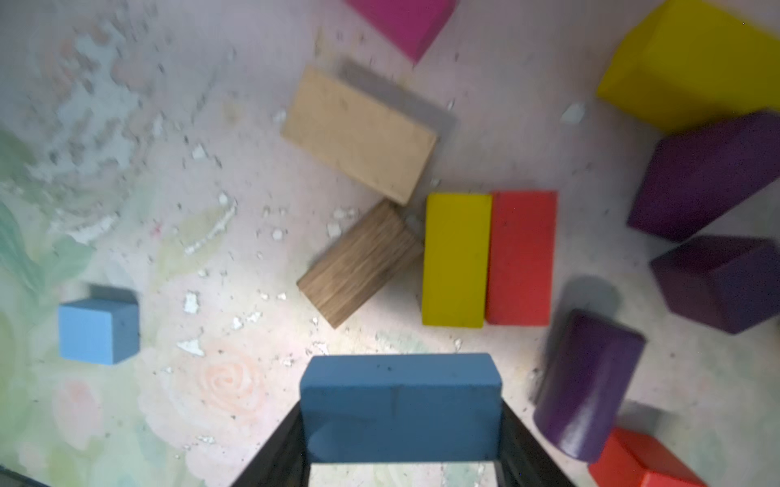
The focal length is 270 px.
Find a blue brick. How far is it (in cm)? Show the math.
Position in the image: (386, 408)
Edges: (301, 409), (501, 407)
Size in the image = √((501 - 301)² + (409 - 407)²) = 200 px
Physical size ≈ 5.9 cm
Depth = focal length × physical size / size in the image = 270 × 5.9 / 200 = 8.0 cm
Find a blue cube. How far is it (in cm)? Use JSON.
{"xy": [98, 323], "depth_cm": 14.4}
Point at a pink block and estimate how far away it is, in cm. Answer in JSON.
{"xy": [410, 21], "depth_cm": 11.6}
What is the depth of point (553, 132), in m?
0.134
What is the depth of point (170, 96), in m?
0.142
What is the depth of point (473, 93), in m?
0.134
